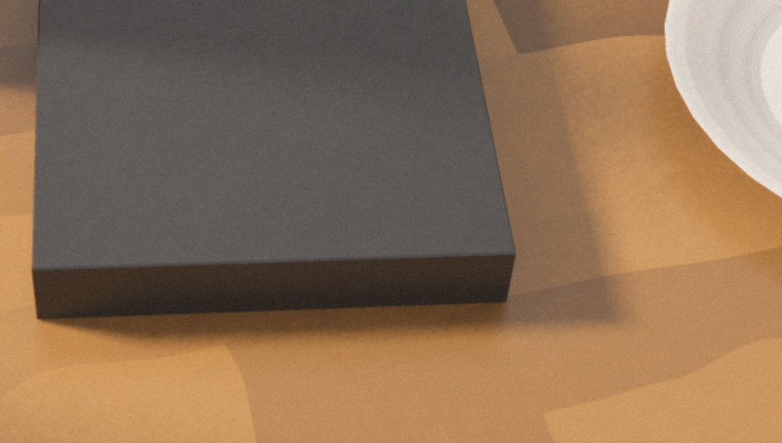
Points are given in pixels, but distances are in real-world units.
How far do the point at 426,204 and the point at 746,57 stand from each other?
206 mm

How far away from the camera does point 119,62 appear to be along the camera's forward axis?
0.803 m

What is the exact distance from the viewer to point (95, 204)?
2.455 ft

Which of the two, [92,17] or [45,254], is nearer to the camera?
[45,254]

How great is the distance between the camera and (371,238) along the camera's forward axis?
2.453ft

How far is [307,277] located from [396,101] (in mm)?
100

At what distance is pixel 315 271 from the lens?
0.744m

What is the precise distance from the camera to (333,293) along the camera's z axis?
0.756 m

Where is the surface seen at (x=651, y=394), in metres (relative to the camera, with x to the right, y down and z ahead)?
(0.107, 0.071, 0.748)

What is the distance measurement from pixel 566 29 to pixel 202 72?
0.191 metres

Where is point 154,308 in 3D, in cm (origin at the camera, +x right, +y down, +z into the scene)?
(-9.7, 3.6, 75.1)

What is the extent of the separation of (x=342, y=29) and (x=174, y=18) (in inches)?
2.99

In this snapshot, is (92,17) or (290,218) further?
(92,17)

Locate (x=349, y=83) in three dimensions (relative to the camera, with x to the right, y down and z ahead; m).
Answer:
(-0.019, -0.061, 0.806)

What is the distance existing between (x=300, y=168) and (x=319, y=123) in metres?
0.028

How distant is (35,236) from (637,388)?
0.252 meters

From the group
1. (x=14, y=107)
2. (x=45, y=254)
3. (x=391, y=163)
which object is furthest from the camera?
(x=14, y=107)

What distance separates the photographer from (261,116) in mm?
788

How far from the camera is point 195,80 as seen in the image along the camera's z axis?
0.799 meters

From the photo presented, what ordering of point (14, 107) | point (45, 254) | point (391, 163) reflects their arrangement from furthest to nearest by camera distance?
point (14, 107), point (391, 163), point (45, 254)

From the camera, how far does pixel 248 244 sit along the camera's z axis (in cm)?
74.1

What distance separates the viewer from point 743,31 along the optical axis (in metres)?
0.886
